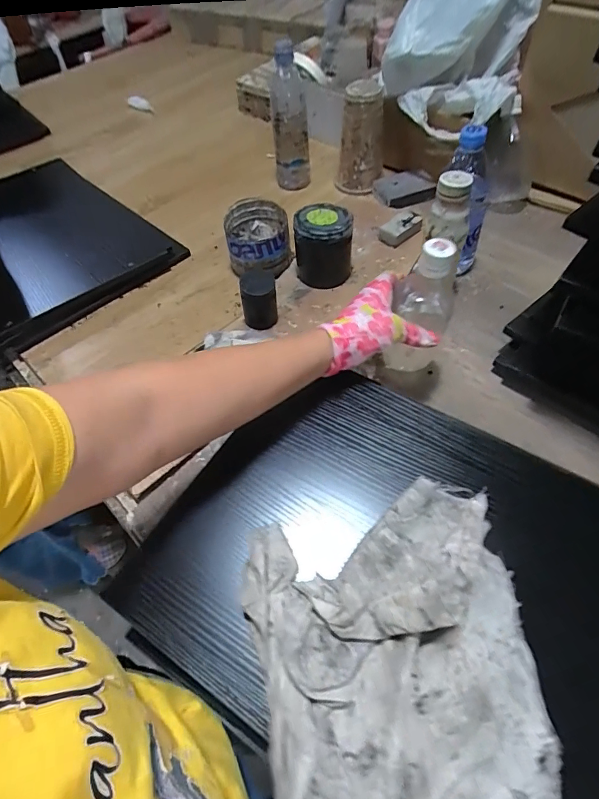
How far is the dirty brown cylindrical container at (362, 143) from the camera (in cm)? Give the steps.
Opposite edges: (369, 78), (357, 195)
True span ~ 20.9 cm
Apparent span = sqrt((369 - 357)**2 + (195 - 78)**2) = 118 px
Focal length ~ 430 px
Depth = focal length * true span / apparent span = 430 * 20.9 / 118 = 76.2 cm
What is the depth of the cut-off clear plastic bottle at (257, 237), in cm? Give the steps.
Opposite edges: (241, 200), (240, 276)
True span ~ 12.2 cm
Apparent span = sqrt((241 - 240)**2 + (276 - 200)**2) = 76 px
Depth = focal length * true span / apparent span = 430 * 12.2 / 76 = 69.0 cm
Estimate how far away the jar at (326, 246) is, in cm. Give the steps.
Opposite edges: (323, 203), (323, 289)
True span ~ 13.0 cm
Apparent span = 289 - 203 = 86 px
Depth = focal length * true span / apparent span = 430 * 13.0 / 86 = 65.0 cm
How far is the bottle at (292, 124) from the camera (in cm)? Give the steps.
Opposite edges: (283, 38), (294, 190)
True span ~ 26.4 cm
Apparent span = sqrt((294 - 283)**2 + (190 - 38)**2) = 152 px
Depth = focal length * true span / apparent span = 430 * 26.4 / 152 = 74.7 cm
